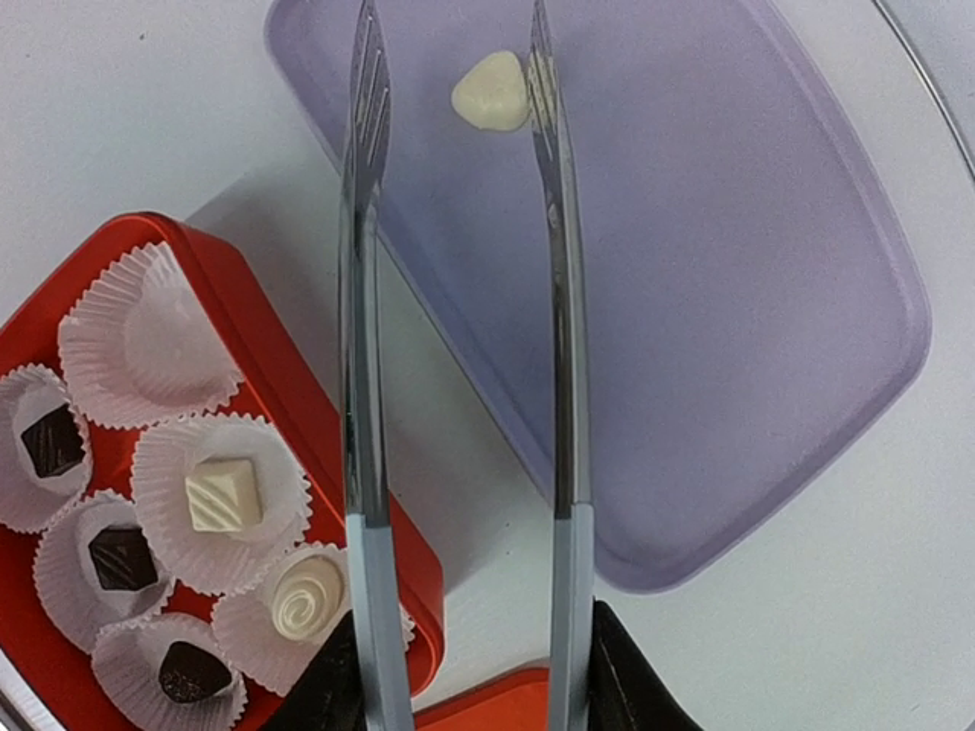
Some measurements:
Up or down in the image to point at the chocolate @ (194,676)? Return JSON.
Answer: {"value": "down"}
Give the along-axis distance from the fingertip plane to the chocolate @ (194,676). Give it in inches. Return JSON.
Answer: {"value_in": 1.8}
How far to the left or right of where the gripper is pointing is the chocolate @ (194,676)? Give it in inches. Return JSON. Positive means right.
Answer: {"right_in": -5.1}
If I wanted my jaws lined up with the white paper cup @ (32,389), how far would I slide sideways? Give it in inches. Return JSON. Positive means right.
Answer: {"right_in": -7.9}
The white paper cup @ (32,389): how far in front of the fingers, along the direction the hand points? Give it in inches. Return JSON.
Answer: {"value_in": 3.8}
